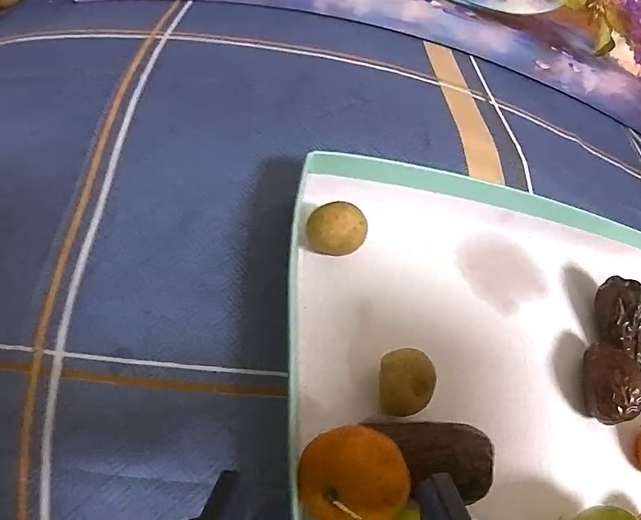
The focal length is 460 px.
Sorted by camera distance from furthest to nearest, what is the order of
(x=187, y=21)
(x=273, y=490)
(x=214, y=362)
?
(x=187, y=21) → (x=214, y=362) → (x=273, y=490)

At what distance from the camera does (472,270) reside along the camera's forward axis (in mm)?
223

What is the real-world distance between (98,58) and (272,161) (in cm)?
14.7

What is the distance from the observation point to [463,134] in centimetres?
27.5

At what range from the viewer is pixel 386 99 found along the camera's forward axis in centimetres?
27.8

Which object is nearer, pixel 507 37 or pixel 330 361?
pixel 330 361

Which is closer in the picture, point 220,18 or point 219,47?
point 219,47

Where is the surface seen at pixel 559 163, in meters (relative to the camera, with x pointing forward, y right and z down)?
(0.300, 0.172, -0.079)

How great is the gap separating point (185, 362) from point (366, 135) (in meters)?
0.160

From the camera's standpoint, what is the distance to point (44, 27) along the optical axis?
267 millimetres

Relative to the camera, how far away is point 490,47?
1.151ft

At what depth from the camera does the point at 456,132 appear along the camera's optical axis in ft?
0.901

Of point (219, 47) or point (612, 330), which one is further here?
point (219, 47)

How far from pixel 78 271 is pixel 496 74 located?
348mm

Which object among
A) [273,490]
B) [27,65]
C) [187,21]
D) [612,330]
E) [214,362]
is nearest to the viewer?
[273,490]

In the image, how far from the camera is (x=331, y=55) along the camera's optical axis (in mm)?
297

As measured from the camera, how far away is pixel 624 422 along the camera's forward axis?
0.654 feet

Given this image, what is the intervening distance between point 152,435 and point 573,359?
0.207m

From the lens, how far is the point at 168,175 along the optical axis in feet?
0.692

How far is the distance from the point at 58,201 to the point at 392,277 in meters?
0.162

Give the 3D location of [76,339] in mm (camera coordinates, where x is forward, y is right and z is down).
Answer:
(162, -97, 27)

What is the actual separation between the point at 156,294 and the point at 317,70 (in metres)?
0.184

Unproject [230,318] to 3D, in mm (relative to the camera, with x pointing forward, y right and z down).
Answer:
(181, -37, 23)
